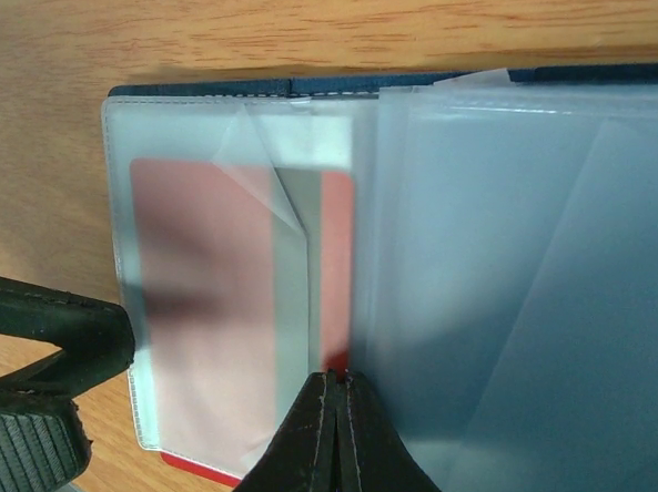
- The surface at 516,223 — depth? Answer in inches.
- 2.7 in.
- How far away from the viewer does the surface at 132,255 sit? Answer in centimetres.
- Estimated at 11.5 cm.
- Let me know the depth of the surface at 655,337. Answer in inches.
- It's 2.5 in away.
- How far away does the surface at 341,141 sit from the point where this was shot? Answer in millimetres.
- Roughly 80 mm.
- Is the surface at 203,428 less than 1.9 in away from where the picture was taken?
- no
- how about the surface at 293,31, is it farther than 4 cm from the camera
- yes
